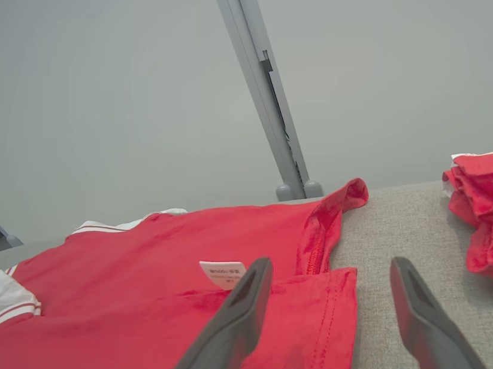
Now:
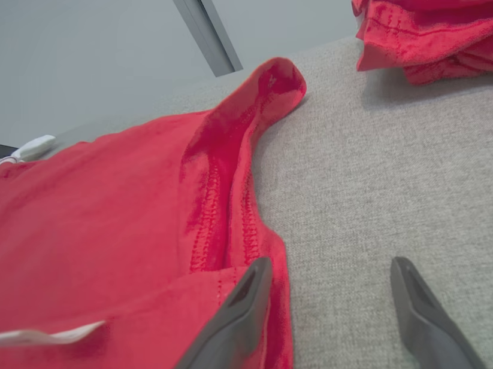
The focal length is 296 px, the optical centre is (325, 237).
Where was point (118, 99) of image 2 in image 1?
[188, 183]
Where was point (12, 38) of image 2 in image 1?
[110, 123]
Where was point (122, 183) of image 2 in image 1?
hidden
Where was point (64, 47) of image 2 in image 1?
[153, 137]
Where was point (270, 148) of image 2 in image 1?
[371, 330]
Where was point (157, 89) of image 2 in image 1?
[225, 179]
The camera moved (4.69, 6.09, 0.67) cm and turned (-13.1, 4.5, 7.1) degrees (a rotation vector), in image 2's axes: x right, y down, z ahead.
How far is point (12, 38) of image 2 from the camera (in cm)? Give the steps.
Match in image 1: (110, 123)
Lens distortion: too large to triangulate
Depth ≈ 52.8 cm
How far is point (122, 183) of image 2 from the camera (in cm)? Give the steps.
Match in image 1: hidden, so can't triangulate
Depth ≈ 18.0 cm
